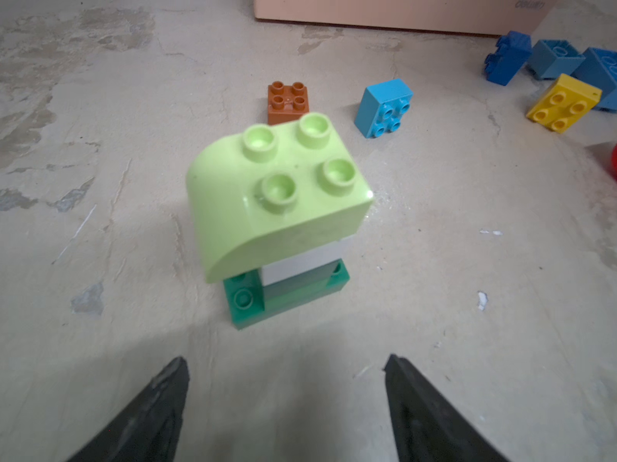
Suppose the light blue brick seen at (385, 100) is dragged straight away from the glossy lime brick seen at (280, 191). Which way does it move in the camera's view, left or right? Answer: Right
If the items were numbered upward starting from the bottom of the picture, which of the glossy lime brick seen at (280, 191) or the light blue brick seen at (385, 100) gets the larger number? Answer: The light blue brick
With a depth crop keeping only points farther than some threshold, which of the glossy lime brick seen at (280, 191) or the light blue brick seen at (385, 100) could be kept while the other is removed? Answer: The light blue brick
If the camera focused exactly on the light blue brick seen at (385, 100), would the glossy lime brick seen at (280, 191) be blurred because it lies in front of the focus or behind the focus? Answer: In front of the focus
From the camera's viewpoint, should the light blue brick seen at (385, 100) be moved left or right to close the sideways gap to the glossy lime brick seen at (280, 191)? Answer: Left
